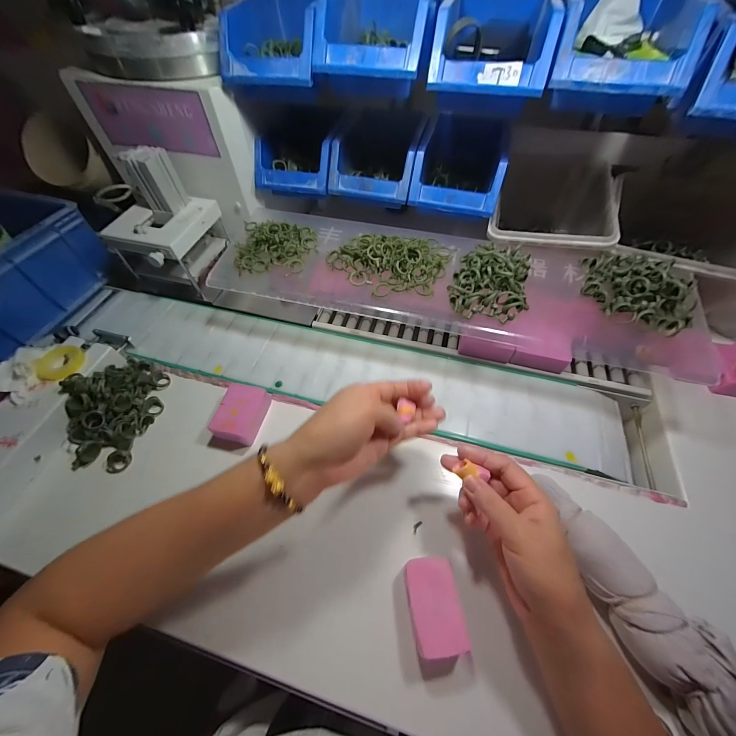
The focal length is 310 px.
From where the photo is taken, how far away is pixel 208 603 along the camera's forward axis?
0.942 feet

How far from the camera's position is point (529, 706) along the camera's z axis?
26.6cm

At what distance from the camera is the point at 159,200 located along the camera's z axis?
1.558ft

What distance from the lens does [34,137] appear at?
20.56 inches

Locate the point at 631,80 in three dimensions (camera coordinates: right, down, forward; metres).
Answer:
(0.255, -0.279, 0.300)

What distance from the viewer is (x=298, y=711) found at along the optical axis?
1.032ft

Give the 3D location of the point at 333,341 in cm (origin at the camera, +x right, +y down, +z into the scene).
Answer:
(-5.3, -4.0, 47.2)

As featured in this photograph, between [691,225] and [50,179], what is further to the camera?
[50,179]

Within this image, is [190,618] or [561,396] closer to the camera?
[190,618]

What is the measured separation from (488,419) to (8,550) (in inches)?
23.33

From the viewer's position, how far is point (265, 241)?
422 millimetres

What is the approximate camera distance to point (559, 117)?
46.8cm

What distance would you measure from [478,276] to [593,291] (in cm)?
14.2

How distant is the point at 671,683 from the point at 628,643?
3.0cm

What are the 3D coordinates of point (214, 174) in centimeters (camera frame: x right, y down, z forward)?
(-24.1, -30.5, 48.6)

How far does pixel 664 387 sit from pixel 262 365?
1.850 ft

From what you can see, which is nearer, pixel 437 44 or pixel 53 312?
pixel 437 44

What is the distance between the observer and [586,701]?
0.21m

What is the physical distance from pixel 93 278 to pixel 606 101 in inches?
33.52

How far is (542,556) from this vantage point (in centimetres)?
22.8

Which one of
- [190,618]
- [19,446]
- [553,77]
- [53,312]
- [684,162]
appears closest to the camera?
[190,618]

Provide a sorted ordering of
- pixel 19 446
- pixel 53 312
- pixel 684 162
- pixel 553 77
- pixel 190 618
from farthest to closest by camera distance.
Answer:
pixel 53 312 > pixel 684 162 > pixel 19 446 > pixel 553 77 > pixel 190 618

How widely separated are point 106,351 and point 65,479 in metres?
0.17
